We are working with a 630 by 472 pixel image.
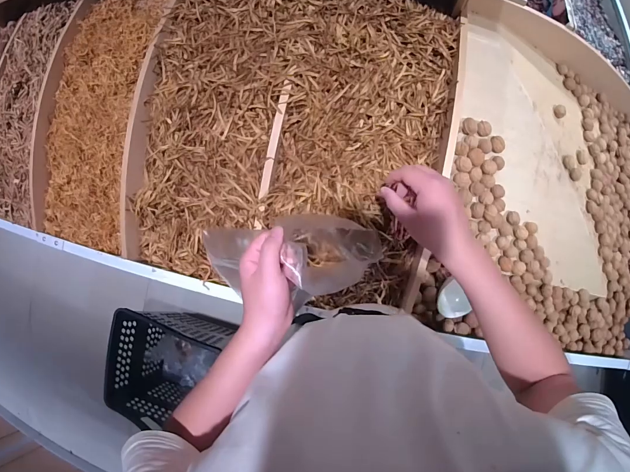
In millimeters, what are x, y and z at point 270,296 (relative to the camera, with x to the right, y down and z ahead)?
(-51, 69, 403)

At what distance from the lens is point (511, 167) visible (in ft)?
2.196

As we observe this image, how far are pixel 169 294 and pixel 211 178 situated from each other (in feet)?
3.486

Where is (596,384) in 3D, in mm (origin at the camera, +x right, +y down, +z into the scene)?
(1464, 760, 1312)

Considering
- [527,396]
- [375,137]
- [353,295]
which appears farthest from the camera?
[353,295]

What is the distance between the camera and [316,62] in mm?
568

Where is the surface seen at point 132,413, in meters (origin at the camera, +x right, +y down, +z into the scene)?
(-0.627, 0.595, 0.993)

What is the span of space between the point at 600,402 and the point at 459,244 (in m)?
0.261

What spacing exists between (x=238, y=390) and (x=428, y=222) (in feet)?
1.007

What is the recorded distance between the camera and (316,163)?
0.598 meters

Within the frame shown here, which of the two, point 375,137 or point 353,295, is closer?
point 375,137

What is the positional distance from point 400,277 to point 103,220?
2.174 ft

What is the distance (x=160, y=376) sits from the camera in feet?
4.171

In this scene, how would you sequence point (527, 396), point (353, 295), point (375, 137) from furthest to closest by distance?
point (353, 295), point (375, 137), point (527, 396)

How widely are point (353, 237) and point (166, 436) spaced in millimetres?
394

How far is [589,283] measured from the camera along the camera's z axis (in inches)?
26.99

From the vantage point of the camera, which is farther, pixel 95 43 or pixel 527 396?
pixel 95 43

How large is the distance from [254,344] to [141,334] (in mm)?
1010

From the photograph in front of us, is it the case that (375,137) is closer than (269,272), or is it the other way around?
(269,272)

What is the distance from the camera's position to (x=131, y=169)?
2.122ft

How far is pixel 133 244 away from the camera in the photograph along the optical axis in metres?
0.710

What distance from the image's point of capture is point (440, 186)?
1.364ft

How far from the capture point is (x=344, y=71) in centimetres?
56.5
